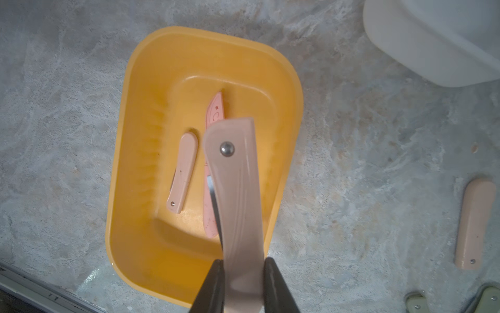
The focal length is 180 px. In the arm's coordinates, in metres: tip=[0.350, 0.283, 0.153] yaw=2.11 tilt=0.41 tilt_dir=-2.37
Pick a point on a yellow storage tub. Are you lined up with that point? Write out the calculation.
Yellow storage tub: pixel (186, 63)
Where the gripper would land: (244, 264)
Offset right in the image ≈ -0.075 m
Offset up in the image ≈ 0.147 m
Image right, in the arm's axes = (cos(yaw), sin(yaw)) = (cos(2.11), sin(2.11)) = (-0.513, 0.858)
Image up, in the arm's axes = (-sin(yaw), cos(yaw)) = (-0.858, -0.513)
Move = offset right × image right + offset up × image up = -0.075 × (-0.513, 0.858) + 0.147 × (-0.858, -0.513) = (-0.088, -0.140) m
Target = tip + move = (0.350, 0.283) + (-0.088, -0.140) = (0.262, 0.143) m
Distance to move = √((-0.088)² + (-0.140)²) = 0.165 m
Lined up (within 0.02 m)? 0.165 ≥ 0.02, so no
